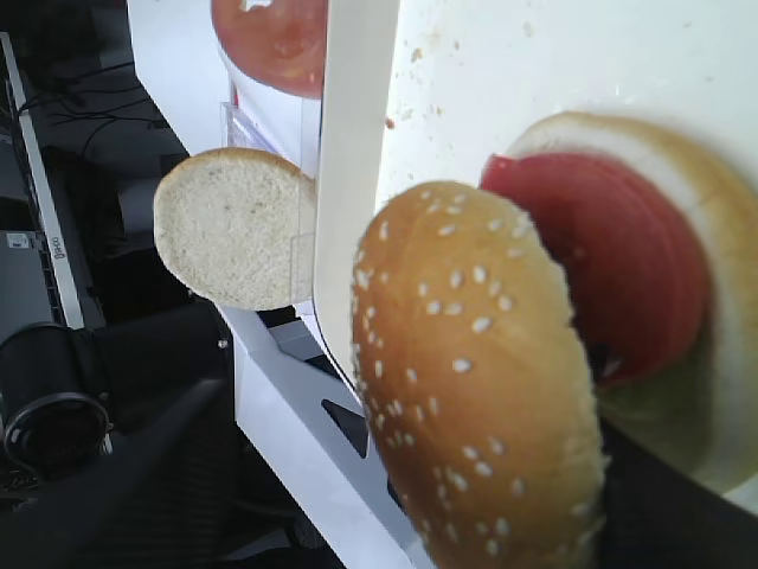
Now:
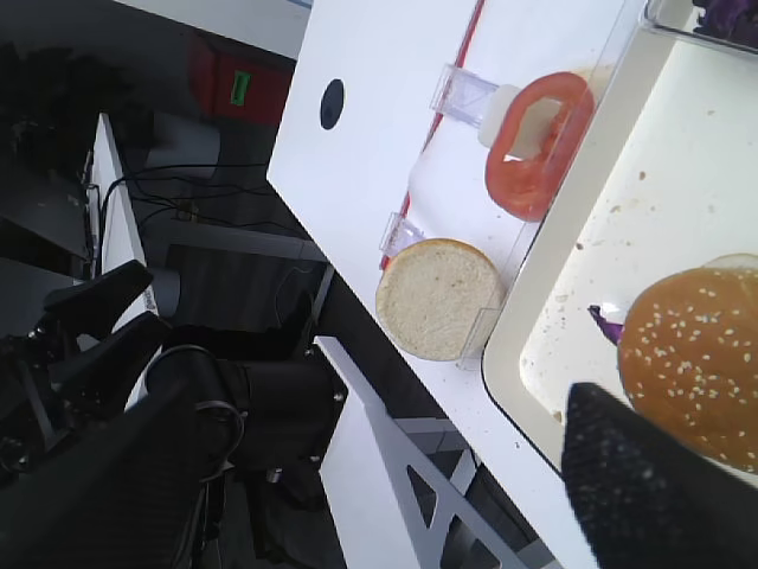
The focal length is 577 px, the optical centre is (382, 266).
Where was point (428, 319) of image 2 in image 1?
[238, 261]
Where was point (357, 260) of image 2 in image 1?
hidden
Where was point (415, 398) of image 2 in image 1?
hidden
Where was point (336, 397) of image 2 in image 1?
[221, 344]
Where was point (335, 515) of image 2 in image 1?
[268, 458]
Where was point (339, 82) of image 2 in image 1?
out of view
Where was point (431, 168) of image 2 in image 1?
hidden
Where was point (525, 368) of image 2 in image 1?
hidden
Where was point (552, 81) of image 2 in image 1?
out of view
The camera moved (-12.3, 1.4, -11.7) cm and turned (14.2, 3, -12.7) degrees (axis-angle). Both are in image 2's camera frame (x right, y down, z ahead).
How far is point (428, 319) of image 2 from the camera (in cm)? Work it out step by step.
Match in image 1: (238, 261)
Lens distortion: small
With the camera's turn undone = (238, 261) rotated by (-14.2, -3, 12.7) degrees = (191, 370)
Disparity in x = 191 - 428 = -237 px
Pixels from centre = 191 - 382 = -191 px
Depth = (focal length * move right - pixels from centre * move ahead) / disparity = (577 * (-12.3) - (-191) * (-11.7)) / (-237) = (-7097.1 - 2234.7) / (-237) = -9331.8 / (-237) = 39.4 cm
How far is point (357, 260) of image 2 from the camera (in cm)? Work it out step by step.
Match in image 1: hidden, so can't triangulate
Estimated depth ~ 58.3 cm
